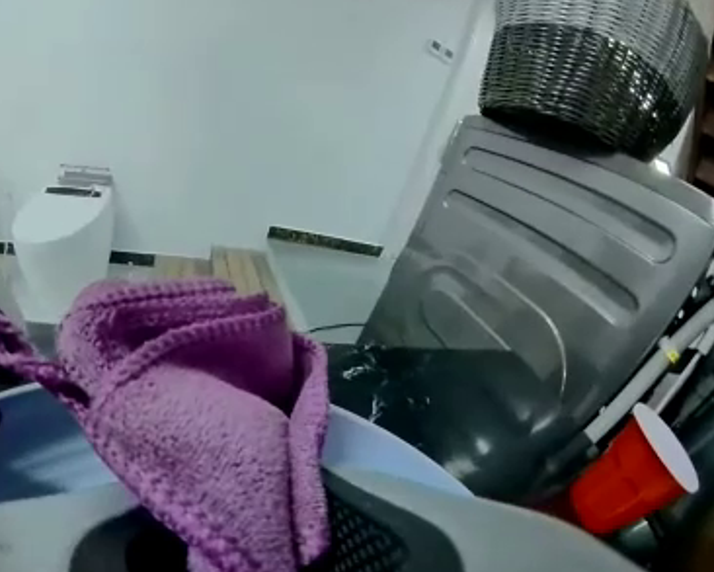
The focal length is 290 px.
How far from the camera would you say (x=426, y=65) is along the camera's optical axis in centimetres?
169.8

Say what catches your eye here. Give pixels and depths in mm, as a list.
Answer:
- purple cloth (205, 405): 64 mm

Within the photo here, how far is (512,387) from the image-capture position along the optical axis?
0.283 m

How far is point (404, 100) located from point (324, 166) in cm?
66.8

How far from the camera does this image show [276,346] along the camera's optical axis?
9.9 centimetres

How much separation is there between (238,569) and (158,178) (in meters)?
1.789

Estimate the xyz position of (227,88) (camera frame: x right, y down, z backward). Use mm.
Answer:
(-612, -1048, -1297)

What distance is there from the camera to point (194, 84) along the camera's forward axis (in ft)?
3.957

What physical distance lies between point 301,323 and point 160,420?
118.7 cm

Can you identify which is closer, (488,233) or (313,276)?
(488,233)

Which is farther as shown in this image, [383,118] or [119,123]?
[383,118]

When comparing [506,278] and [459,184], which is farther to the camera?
[459,184]

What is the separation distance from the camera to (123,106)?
1.081 m

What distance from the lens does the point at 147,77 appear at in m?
1.073

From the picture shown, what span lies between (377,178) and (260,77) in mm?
952

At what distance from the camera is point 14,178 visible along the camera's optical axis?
899 mm

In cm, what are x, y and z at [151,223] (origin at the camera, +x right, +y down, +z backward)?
(-116.4, -39.2, -143.0)

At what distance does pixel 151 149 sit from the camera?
1.252 m
